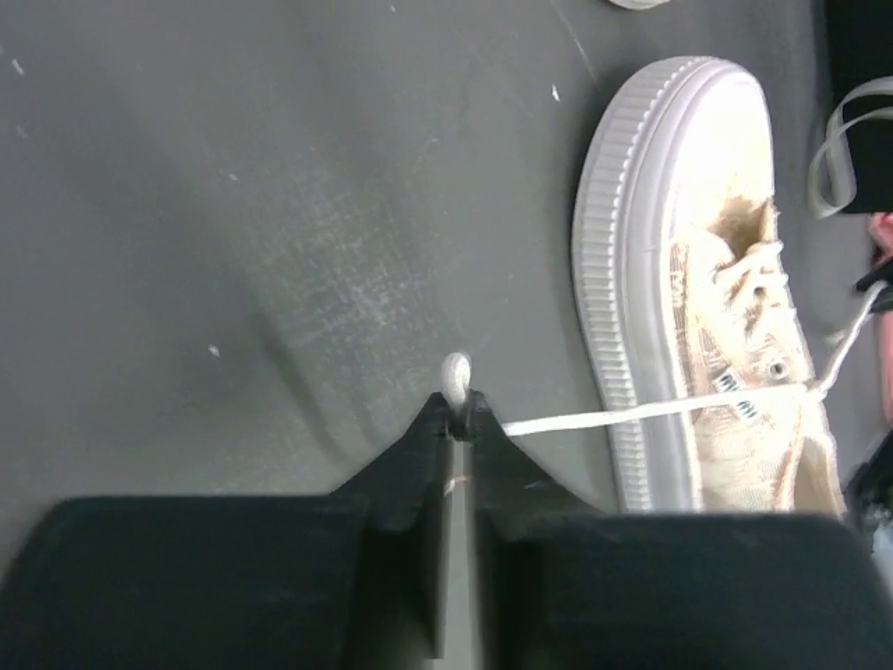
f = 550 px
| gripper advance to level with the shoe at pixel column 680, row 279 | 76 mm |
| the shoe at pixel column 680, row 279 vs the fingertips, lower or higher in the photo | higher |
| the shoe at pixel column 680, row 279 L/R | right |
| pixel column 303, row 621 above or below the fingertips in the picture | below |
